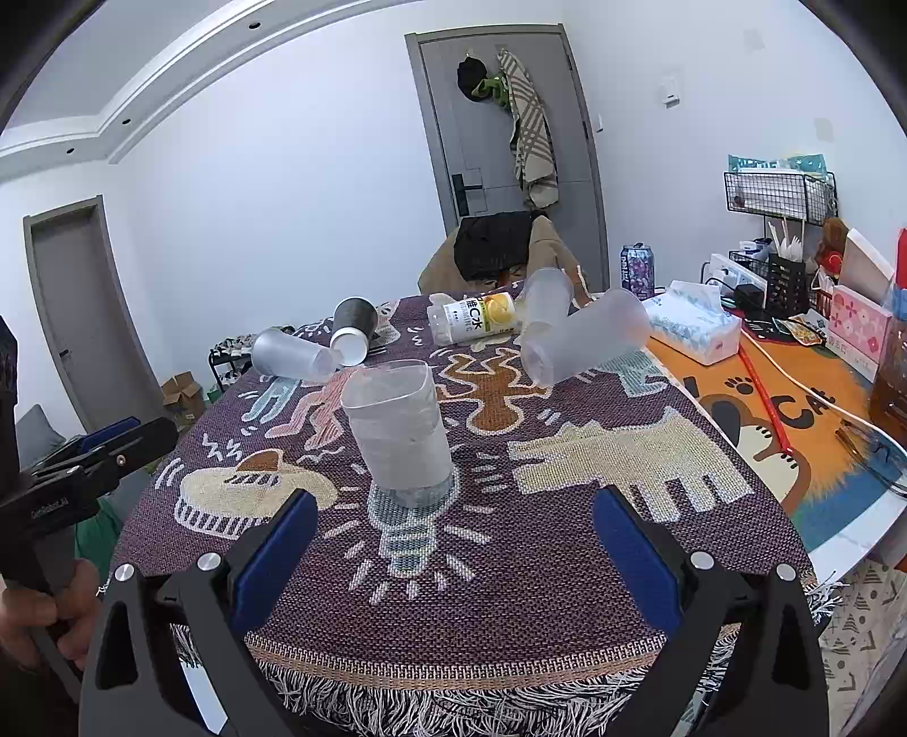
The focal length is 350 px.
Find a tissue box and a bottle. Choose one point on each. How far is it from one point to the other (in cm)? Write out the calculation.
Tissue box: at (687, 318), depth ≈ 37.5 cm
Bottle: at (470, 318), depth ≈ 51.3 cm
Gap across the image ≈ 28.2 cm
Depth gap = 51.3 - 37.5 = 13.8 cm
Straight-line distance = √(gap across the image² + depth gap²) = √(28.2² + 13.8²) = 31.4 cm
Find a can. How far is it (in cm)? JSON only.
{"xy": [638, 259], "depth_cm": 52.5}
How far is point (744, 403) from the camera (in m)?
0.288
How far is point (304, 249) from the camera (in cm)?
178.9
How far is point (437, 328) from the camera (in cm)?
52.6
